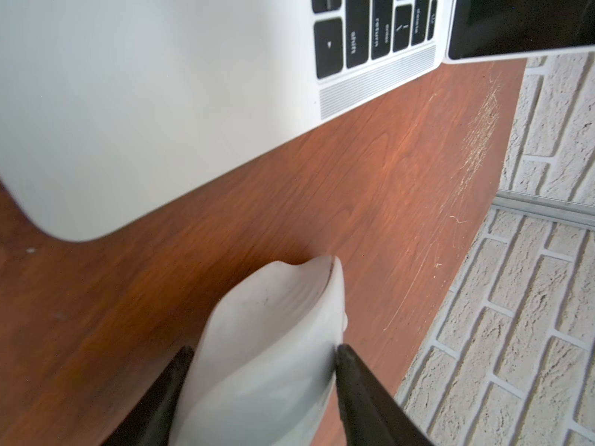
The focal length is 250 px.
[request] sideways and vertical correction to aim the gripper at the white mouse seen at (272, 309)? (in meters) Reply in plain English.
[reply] I'd say 0.000 m right and 0.023 m up.
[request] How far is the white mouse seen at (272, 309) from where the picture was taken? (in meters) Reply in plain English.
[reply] Close to 0.087 m.
